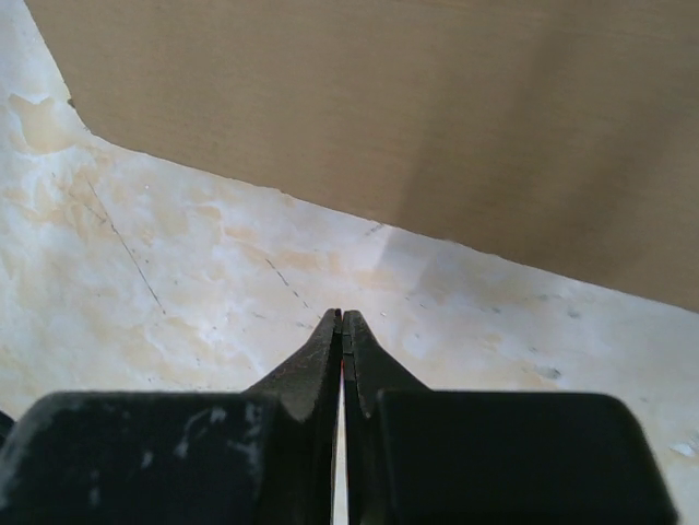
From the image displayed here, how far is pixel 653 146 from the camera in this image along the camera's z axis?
84mm

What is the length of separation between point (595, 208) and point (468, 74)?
4.2 cm

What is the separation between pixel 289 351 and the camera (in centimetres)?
21.2

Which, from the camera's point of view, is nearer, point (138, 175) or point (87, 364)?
point (138, 175)

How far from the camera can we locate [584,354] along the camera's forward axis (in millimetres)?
164

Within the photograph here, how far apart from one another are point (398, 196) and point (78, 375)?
26.7 centimetres

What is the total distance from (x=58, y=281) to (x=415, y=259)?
0.216m

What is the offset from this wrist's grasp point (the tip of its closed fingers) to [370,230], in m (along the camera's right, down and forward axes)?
(0.012, -0.035, 0.027)

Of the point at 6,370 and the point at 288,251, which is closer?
the point at 288,251

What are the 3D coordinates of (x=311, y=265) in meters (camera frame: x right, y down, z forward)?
(-0.017, 0.000, 0.191)

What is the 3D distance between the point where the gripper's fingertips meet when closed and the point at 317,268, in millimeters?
47

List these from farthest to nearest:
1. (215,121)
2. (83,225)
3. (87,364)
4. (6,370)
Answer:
1. (6,370)
2. (87,364)
3. (83,225)
4. (215,121)

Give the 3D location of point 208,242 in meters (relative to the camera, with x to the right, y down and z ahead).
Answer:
(-0.068, -0.011, 0.206)

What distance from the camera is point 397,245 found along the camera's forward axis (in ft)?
0.572

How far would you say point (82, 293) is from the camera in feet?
0.818

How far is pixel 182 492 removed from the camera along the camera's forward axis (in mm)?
29

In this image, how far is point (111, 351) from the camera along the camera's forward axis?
0.848ft

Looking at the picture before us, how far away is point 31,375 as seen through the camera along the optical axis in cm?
29.7

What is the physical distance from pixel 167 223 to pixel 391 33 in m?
0.158

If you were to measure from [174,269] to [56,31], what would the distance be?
0.117 metres

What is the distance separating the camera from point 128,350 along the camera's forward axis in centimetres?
25.3

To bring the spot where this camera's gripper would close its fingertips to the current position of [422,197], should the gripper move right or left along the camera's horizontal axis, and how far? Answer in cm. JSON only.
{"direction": "right", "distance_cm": 2.3}

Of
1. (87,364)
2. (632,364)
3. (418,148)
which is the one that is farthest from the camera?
(87,364)

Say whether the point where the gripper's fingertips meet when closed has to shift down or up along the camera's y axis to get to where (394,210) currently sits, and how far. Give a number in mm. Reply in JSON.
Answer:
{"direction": "up", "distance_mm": 36}

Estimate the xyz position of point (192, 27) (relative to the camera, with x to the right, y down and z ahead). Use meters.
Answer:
(-0.040, -0.060, 0.107)

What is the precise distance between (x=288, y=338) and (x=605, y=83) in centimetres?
16.6

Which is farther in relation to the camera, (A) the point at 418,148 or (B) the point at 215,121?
(B) the point at 215,121
